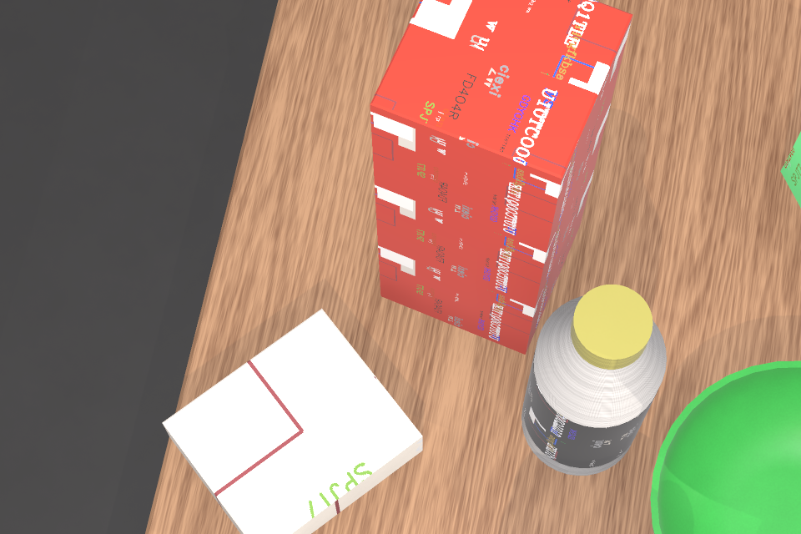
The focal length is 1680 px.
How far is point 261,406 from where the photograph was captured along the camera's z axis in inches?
29.26

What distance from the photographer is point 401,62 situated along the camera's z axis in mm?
601

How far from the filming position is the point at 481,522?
2.469ft

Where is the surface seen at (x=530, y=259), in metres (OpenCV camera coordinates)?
(0.051, -0.003, 0.667)

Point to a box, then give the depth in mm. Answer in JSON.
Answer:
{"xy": [490, 155], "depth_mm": 593}

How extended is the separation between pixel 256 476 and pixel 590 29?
254 mm

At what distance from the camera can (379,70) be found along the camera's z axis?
831 mm

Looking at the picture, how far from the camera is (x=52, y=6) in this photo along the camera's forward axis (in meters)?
1.56

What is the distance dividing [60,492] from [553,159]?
908 mm

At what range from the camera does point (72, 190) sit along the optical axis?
149.5cm

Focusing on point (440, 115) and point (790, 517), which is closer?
point (440, 115)

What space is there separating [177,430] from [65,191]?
0.79 metres

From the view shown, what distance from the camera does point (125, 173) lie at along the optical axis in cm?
150.0

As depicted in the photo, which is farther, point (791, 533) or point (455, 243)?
point (791, 533)

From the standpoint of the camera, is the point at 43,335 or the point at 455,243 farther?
the point at 43,335

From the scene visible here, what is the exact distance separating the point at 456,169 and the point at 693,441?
0.667 ft

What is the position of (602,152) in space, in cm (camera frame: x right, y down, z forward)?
(9.8, -5.6, 81.5)

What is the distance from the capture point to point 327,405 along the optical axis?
2.438 feet
